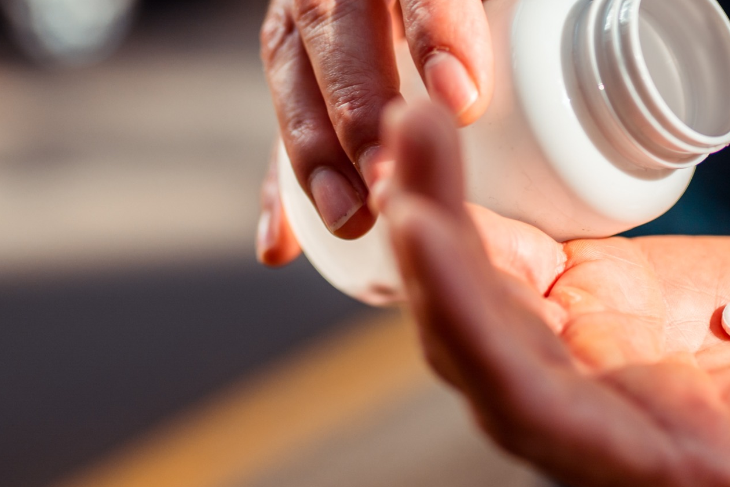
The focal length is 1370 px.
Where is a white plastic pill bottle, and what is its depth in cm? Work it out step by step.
Location: (573, 113)
Edge pixels: (309, 260), (729, 26)
Span in pixels = √((729 − 309)² + (260 − 26)²) = 481 px
Physical span ≈ 9.5 cm
Distance = focal length × physical span ÷ span in pixels = 1370 × 9.5 ÷ 481 = 27.1 cm
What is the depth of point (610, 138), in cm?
26.8
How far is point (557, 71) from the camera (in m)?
0.269
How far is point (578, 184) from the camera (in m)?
0.267
